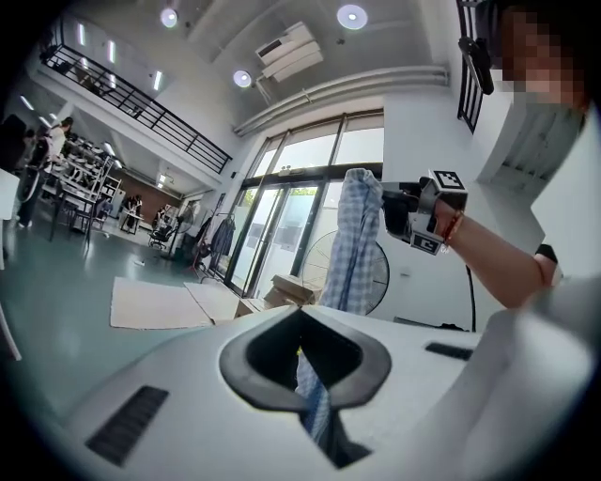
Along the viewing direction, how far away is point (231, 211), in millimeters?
The camera is 3666 millimeters from point (231, 211).
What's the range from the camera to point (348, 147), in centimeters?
It's roughly 239.5 centimeters from the lens.
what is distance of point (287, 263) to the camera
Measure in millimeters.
It's roughly 2242 millimeters from the lens.
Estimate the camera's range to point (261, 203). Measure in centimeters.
308.9 centimeters, roughly.
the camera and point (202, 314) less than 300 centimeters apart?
yes
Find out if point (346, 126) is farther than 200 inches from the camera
no
